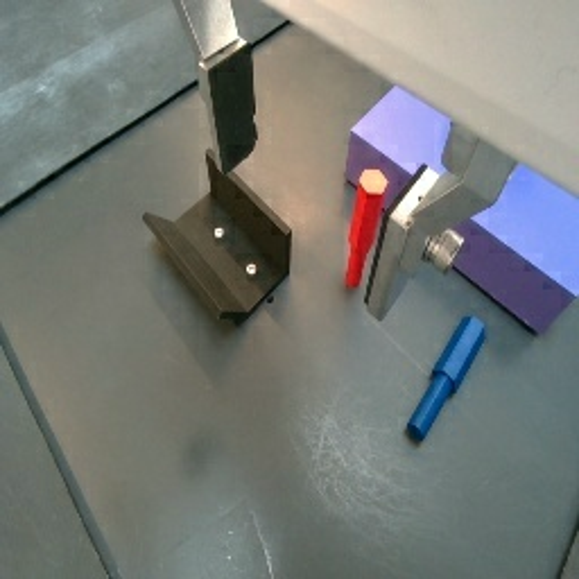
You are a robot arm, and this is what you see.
i need the depth for the point at <121, 471>
Answer in centimetres. Just the number.
Answer:
27.6
Estimate the distance between the camera and the point at <310, 68>. Answer in centimetres. Just the number.
Answer:
51.4
Depth reading at the point at <349, 105>? Answer in centimetres. Just the number.
Answer:
47.7
Where along the depth axis is the point at <220, 130>, counting from the camera? Answer in centimetres. Just the number.
Answer:
16.1
Is the point at <118, 270> nearer the camera than the point at <410, 202> is?
Answer:
no
